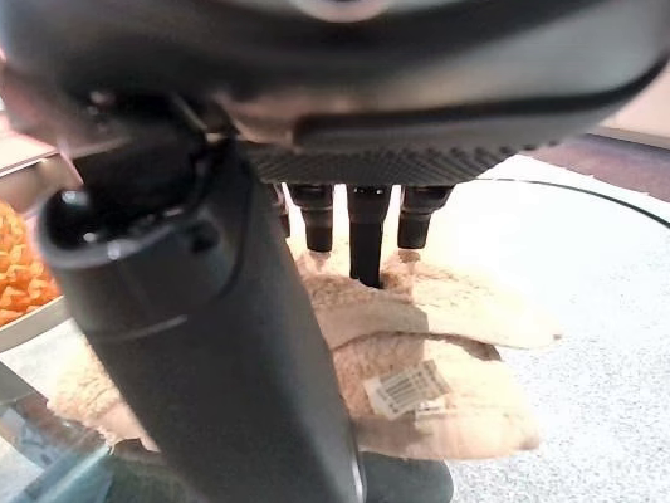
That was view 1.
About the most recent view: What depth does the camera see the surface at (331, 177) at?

~7.8 cm.

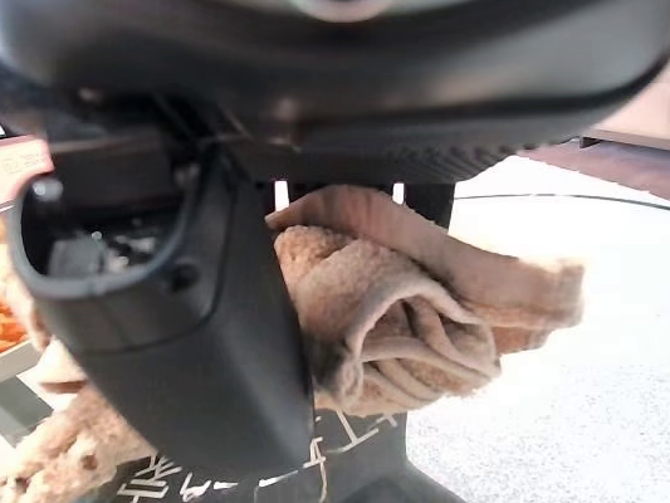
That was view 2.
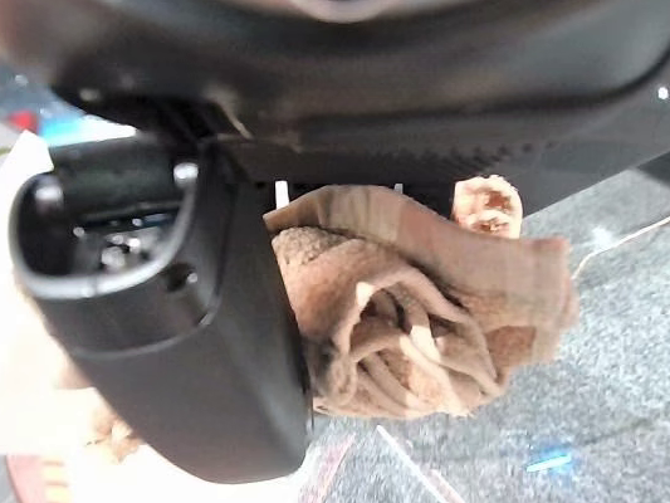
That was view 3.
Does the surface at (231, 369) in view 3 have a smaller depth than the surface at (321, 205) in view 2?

Yes.

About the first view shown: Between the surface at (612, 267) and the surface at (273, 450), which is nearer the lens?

The surface at (273, 450).

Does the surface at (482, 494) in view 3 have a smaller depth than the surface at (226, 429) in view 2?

No.

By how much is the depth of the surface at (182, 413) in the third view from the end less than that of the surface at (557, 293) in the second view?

2.3 cm.

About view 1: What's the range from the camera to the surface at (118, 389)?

~6.0 cm.

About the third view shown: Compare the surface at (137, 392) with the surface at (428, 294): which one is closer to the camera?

The surface at (137, 392).

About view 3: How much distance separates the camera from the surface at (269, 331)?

~7.1 cm.

